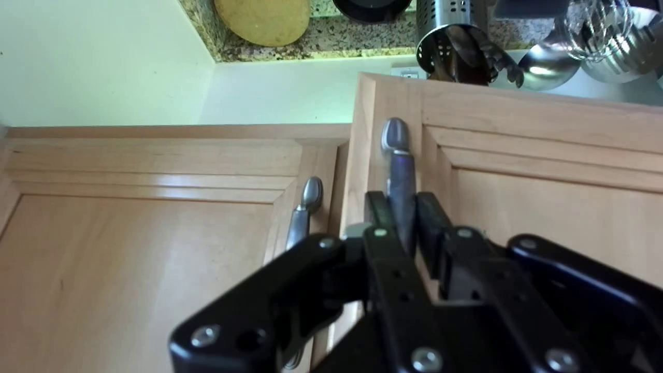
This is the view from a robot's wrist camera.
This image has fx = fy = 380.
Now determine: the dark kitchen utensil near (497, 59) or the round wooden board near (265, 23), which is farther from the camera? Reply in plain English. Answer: The round wooden board, I'd say.
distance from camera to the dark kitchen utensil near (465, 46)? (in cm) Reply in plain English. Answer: That's 55.3 cm.
